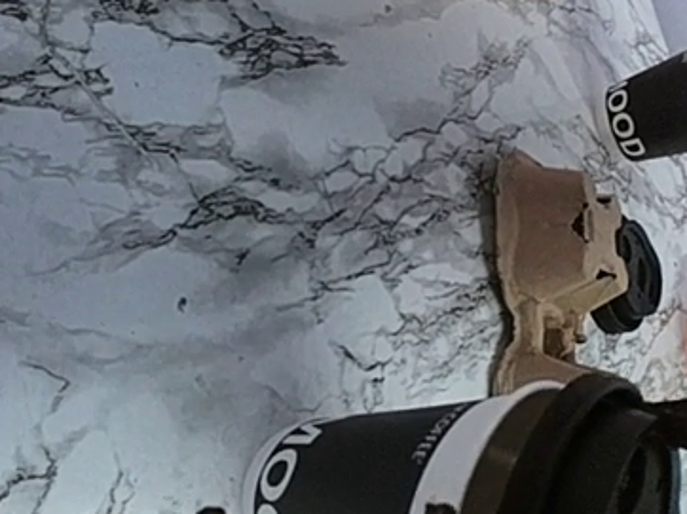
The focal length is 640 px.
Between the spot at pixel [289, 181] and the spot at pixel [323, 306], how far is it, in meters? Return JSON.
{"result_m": 0.054}
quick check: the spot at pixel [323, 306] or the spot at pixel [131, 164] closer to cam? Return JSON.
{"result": "spot at pixel [131, 164]"}
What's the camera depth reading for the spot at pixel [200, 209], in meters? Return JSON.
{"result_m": 0.234}
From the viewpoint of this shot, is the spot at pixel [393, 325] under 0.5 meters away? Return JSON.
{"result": true}
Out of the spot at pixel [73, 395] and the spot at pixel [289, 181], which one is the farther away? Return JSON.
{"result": "spot at pixel [289, 181]"}
